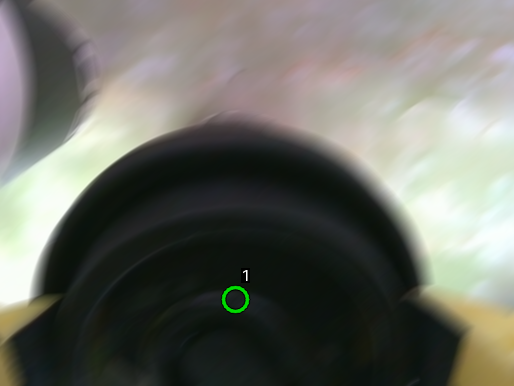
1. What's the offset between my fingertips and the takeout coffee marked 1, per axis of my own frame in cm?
0.0 centimeters right, then 0.9 centimeters up, then 0.5 centimeters back
